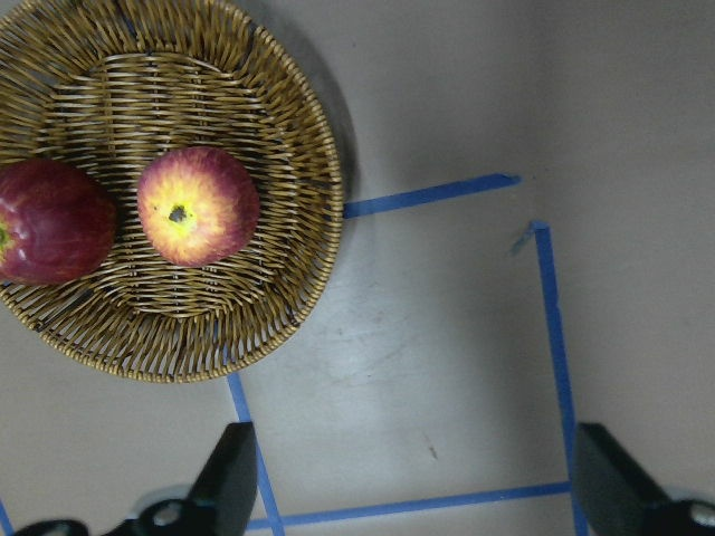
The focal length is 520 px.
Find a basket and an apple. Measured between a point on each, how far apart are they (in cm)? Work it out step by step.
Basket: pixel (113, 84), depth ≈ 33.5 cm
Apple: pixel (197, 195), depth ≈ 28.4 cm
Gap in the image plane ≈ 10.6 cm
Depth gap = 33.5 - 28.4 = 5.1 cm
Straight-line distance = sqrt(gap in the image plane^2 + depth gap^2) = sqrt(10.6^2 + 5.1^2) = 11.8 cm
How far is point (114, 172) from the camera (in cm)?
35.1
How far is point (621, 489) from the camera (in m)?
0.117
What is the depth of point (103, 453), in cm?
41.3
